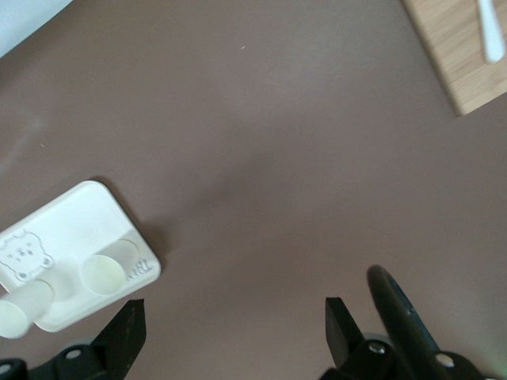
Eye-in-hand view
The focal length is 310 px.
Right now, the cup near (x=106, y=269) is 41.1 centimeters from the gripper tips.
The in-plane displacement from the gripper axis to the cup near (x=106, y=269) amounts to 22.9 centimeters left and 10.6 centimeters down.
